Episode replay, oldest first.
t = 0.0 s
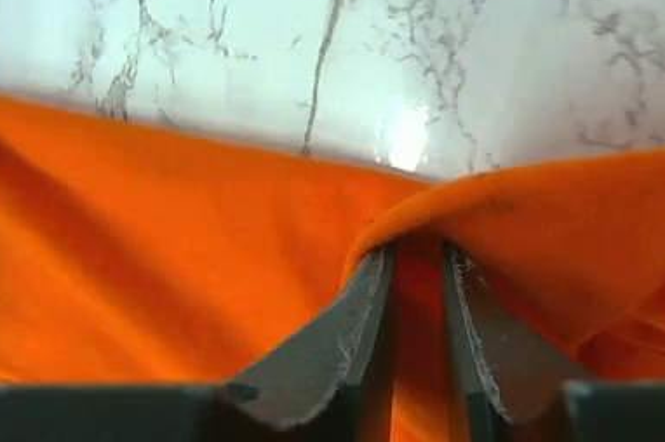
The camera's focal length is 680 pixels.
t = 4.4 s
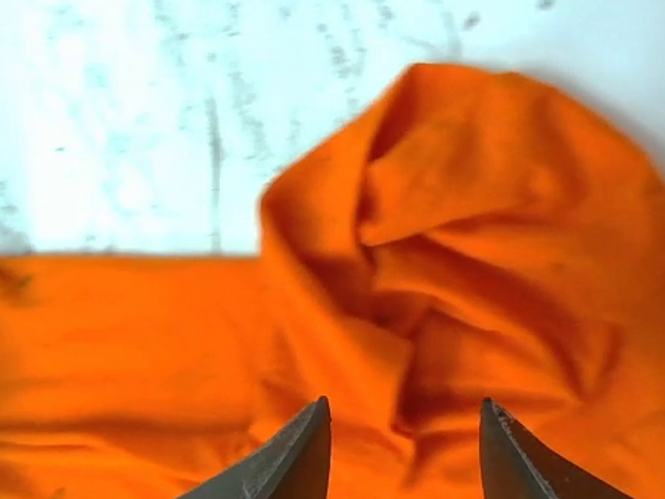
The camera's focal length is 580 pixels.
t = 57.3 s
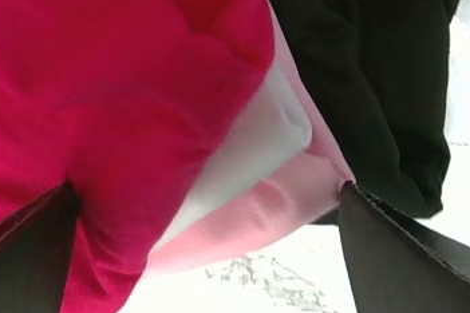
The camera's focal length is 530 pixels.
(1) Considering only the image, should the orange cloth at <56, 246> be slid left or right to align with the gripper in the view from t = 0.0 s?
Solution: Right
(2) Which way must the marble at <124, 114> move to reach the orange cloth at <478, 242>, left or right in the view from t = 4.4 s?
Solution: Right
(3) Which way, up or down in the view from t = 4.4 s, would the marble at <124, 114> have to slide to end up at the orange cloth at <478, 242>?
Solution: Down
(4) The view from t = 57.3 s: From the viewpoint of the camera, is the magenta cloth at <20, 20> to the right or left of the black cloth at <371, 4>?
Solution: Left
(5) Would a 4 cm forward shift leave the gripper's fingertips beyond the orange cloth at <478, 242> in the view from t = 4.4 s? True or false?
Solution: False
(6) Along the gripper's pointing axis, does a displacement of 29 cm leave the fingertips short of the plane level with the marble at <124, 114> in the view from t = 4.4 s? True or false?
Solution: False
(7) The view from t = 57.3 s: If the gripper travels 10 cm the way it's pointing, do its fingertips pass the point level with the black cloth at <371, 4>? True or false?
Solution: True
